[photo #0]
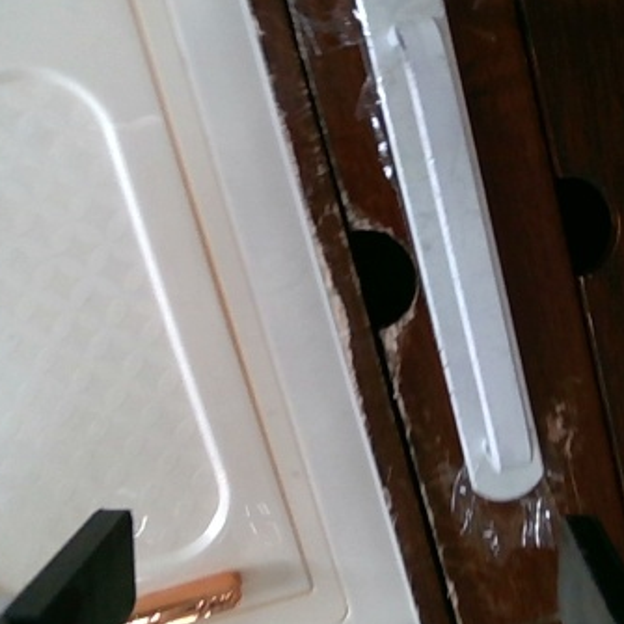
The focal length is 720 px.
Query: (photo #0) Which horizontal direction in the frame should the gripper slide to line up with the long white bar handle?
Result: right
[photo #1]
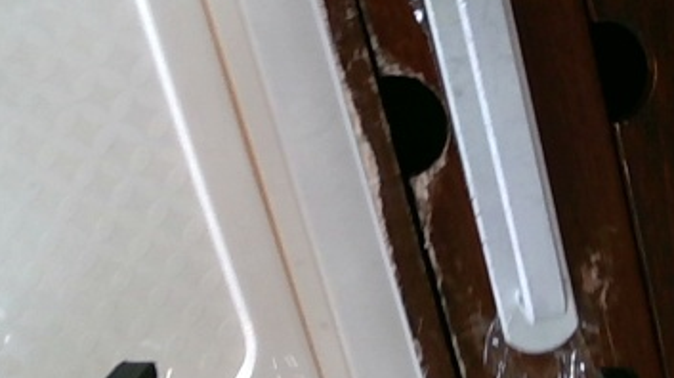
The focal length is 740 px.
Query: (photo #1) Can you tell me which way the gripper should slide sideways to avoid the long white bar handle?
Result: left
